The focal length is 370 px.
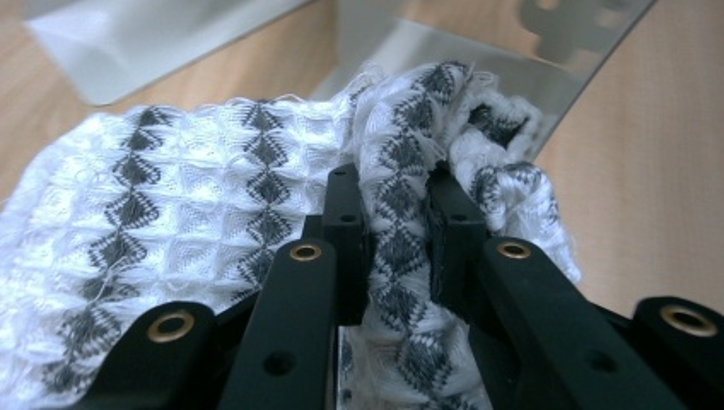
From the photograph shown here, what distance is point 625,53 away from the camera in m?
0.178

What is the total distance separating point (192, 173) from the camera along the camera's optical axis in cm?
10.1

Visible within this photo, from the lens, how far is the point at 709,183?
0.139 meters

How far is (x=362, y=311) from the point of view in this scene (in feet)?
0.274

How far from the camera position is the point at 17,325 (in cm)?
9.0

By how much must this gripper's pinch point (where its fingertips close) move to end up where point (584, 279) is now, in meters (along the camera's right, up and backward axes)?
(0.063, -0.022, -0.009)

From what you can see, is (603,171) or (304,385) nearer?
(304,385)

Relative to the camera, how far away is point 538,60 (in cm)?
17.2

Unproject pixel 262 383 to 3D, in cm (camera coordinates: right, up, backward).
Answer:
(-1.2, -2.2, -4.6)

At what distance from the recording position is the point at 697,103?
16.1 cm

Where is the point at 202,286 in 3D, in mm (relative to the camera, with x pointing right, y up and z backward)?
(-41, -21, -96)

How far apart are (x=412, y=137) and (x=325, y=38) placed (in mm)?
112

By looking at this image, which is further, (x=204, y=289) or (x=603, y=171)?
(x=603, y=171)

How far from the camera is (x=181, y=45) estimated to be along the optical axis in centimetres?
17.7

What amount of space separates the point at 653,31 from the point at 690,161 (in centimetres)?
8.4

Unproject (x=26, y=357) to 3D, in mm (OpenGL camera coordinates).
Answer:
(-80, -36, -88)

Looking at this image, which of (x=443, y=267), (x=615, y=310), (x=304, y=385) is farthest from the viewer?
(x=615, y=310)

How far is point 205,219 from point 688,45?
9.20 inches

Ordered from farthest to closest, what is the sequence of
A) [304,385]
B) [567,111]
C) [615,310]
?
[567,111]
[615,310]
[304,385]

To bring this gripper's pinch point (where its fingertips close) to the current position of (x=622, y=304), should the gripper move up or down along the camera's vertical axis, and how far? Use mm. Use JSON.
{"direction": "down", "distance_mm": 30}

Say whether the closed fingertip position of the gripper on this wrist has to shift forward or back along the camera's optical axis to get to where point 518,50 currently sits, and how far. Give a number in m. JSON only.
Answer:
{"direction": "forward", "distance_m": 0.065}

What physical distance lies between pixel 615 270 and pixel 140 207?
146mm

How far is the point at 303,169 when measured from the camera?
0.362 feet

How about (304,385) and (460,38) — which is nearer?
(304,385)

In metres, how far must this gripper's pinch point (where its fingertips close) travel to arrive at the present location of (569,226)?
0.066

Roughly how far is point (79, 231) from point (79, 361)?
0.032m

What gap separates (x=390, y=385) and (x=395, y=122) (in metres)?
0.062
